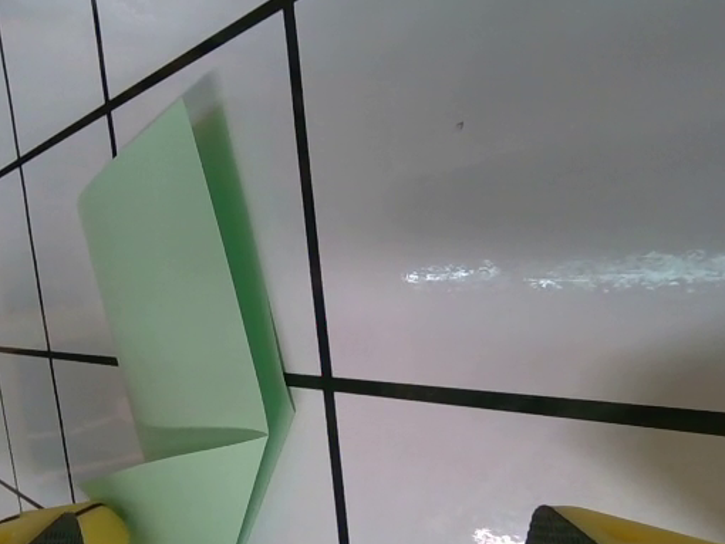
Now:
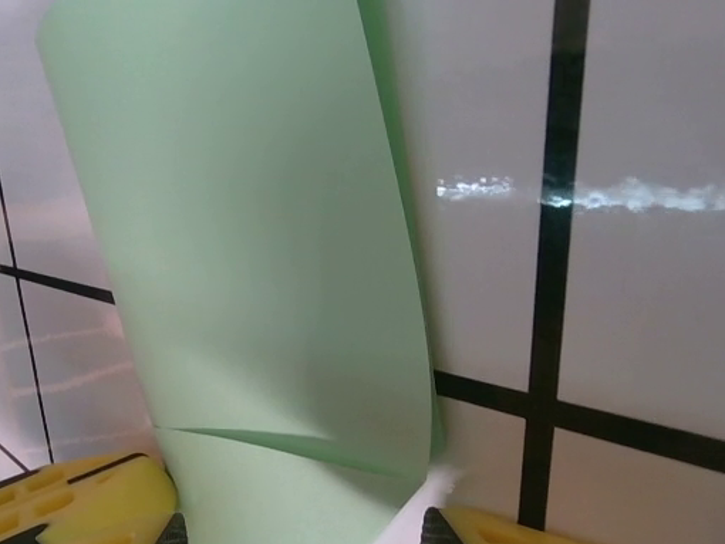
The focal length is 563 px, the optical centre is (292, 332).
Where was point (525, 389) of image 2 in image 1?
[320, 374]
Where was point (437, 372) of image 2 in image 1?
[285, 373]
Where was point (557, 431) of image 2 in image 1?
[335, 393]
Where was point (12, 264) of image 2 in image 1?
[46, 349]
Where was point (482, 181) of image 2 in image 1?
[289, 274]
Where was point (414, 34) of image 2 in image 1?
[256, 208]
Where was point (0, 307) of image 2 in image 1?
[35, 386]
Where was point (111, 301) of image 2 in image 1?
[116, 364]
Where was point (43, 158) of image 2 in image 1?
[72, 274]
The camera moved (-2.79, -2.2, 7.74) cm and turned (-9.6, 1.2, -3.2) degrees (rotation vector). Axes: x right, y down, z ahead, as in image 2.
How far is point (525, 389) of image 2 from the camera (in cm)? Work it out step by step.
Same point in image 1: (320, 374)
Lens distortion: small
Corrected for the turn = (320, 374) rotated by (9.6, -1.2, 3.2) degrees = (308, 281)
Disparity in x = 308 - 525 = -217 px
Pixels from centre = 308 - 292 = 16 px
Depth = (focal length * move right - pixels from centre * move ahead) / disparity = (563 * (-2.79) - 16 * 7.74) / (-217) = (-1570.77 - 123.84) / (-217) = -1694.61 / (-217) = 7.8 cm
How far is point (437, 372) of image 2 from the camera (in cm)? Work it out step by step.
Same point in image 1: (285, 373)
Lens distortion: small
Corrected for the turn = (285, 373) rotated by (9.6, -1.2, 3.2) degrees = (274, 278)
Disparity in x = 274 - 437 = -163 px
Pixels from centre = 274 - 292 = -18 px
Depth = (focal length * move right - pixels from centre * move ahead) / disparity = (563 * (-2.79) - (-18) * 7.74) / (-163) = (-1570.77 - (-139.32)) / (-163) = -1431.45 / (-163) = 8.8 cm
